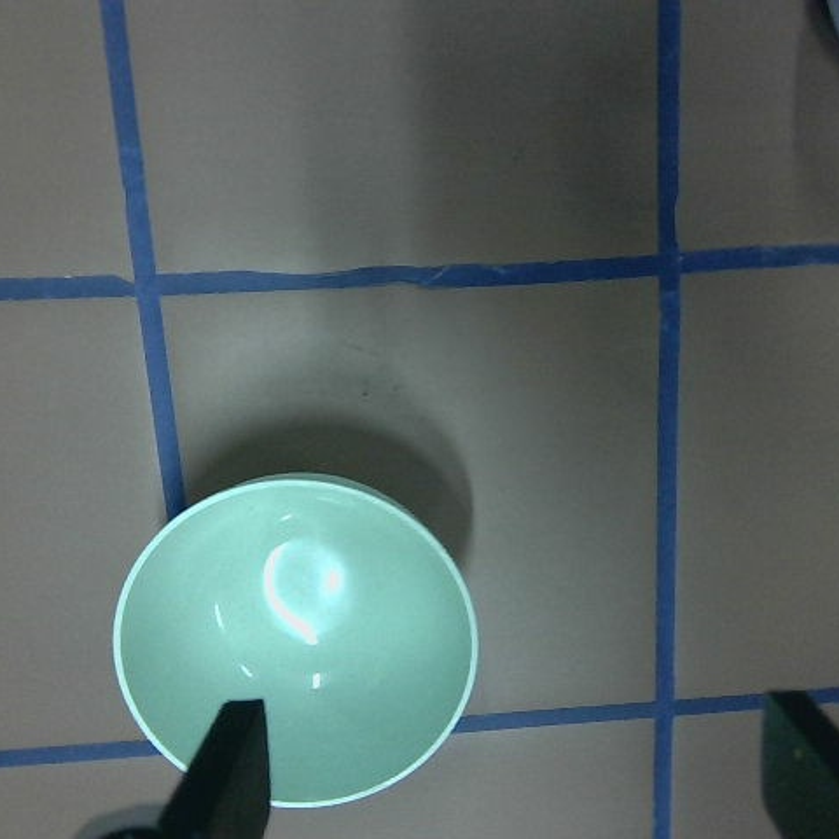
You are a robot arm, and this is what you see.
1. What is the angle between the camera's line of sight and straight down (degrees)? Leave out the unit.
13
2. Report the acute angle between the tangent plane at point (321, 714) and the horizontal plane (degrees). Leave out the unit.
54
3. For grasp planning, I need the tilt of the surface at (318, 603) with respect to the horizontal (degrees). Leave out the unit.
5
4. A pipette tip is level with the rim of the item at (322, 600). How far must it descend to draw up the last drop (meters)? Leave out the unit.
0.062
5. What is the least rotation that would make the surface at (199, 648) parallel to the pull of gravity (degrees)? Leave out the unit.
25
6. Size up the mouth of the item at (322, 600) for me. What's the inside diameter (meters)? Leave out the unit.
0.140
